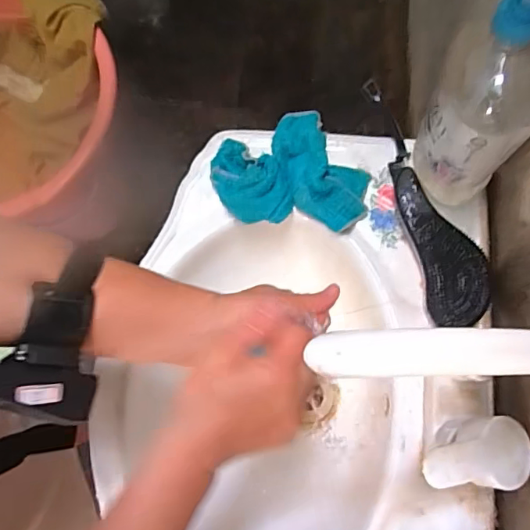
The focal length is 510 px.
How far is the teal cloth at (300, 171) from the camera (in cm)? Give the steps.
Edge pixels: (210, 177), (371, 177)
Physical span ≈ 17.6 cm
Span in the image = 371 - 210 = 161 px
Distance from the camera = focal length * physical span / span in the image = 510 * 17.6 / 161 = 55.8 cm
